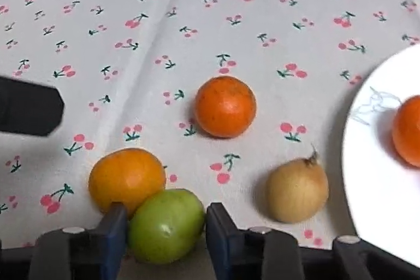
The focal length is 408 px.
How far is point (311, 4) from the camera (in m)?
0.278
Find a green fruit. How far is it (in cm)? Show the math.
Location: (166, 226)
Opposite edges: (163, 265), (169, 189)
Size in pixels = sqrt((169 - 163)^2 + (265 - 189)^2) = 76 px
Physical size ≈ 2.8 cm
Distance from the camera = focal length * physical size / size in pixels = 408 * 2.8 / 76 = 15.0 cm
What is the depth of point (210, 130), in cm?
20.6
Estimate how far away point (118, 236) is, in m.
0.120
